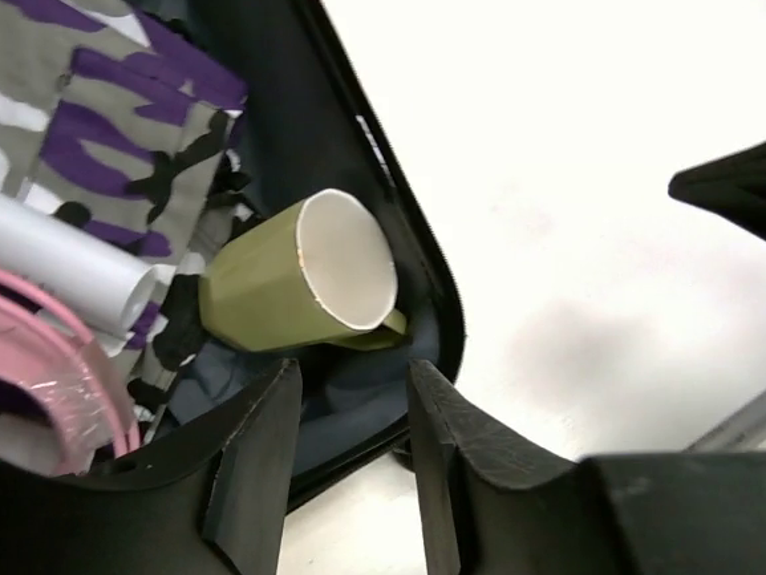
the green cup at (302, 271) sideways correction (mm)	29 to the left
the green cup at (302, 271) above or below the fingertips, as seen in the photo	above
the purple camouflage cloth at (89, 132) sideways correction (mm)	160 to the left
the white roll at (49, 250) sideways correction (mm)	166 to the left
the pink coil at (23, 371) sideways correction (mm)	137 to the left
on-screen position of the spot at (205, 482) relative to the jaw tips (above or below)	below
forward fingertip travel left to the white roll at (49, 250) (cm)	11.8
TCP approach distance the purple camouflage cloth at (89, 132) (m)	0.193
